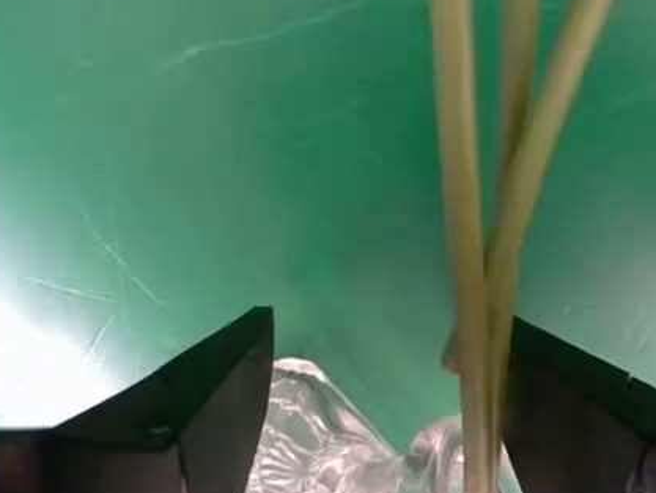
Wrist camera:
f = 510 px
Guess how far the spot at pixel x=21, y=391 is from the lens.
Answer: about 15.7 cm
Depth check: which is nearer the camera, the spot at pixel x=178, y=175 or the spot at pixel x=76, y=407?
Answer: the spot at pixel x=178, y=175
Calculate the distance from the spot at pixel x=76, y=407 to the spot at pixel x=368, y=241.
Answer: about 11.0 cm
